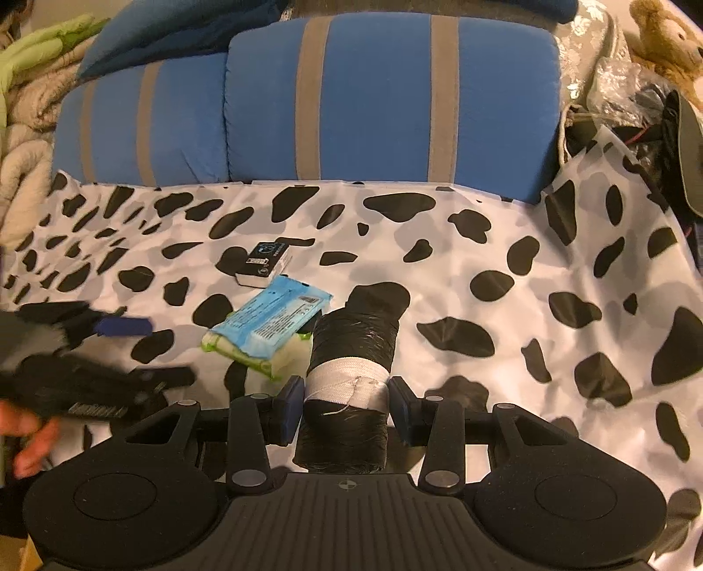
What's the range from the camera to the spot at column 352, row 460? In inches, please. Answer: It's roughly 4.4 in from the lens.
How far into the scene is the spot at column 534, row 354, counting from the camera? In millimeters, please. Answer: 305 mm.
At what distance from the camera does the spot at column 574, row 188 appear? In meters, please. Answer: I'd estimate 0.366 m.
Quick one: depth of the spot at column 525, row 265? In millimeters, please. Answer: The camera is 395 mm from the spot at column 525, row 265.
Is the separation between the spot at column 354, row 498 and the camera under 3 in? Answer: Yes
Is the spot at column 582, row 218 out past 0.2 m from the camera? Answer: Yes
